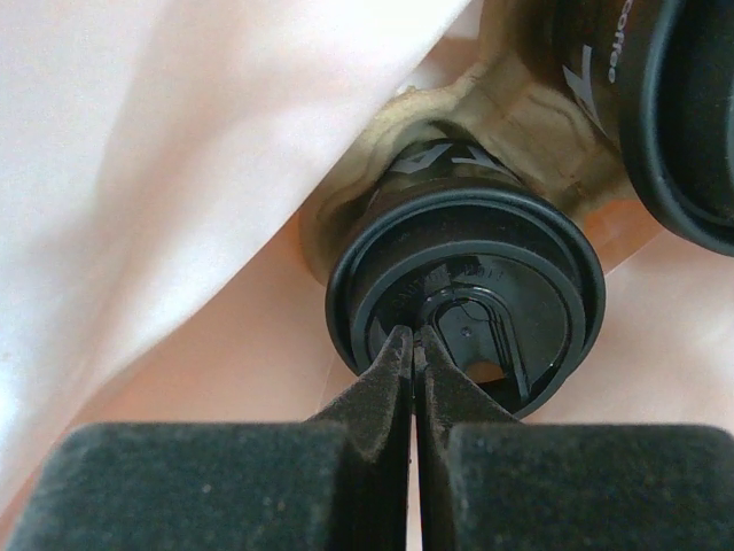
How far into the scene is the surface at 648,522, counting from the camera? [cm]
Approximately 2.8 cm
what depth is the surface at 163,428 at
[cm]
Approximately 3.6 cm
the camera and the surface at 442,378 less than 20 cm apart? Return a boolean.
True
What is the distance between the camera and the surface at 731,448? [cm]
Approximately 3.1 cm
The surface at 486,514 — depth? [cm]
Approximately 3.0 cm
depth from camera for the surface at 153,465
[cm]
Approximately 3.4 cm
